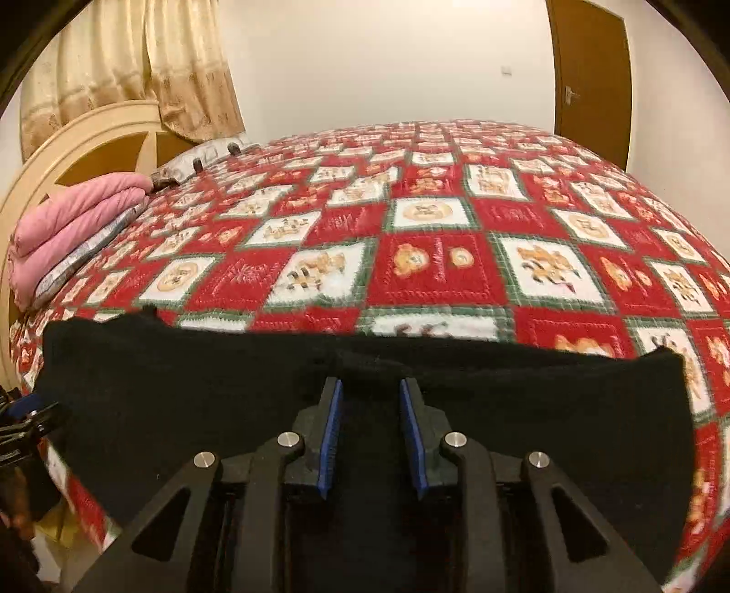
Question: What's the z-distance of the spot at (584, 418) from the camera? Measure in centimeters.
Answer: 9.4 cm

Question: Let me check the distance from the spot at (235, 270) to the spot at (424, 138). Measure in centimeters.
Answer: 68.2 cm

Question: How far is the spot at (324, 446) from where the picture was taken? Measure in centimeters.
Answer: 7.6 cm

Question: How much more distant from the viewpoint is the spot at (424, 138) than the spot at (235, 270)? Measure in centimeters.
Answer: 42.2 cm

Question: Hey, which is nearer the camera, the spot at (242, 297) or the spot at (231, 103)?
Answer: the spot at (242, 297)

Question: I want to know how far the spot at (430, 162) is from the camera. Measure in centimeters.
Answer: 41.7 cm

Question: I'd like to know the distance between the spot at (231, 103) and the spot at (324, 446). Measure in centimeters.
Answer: 210.4 cm

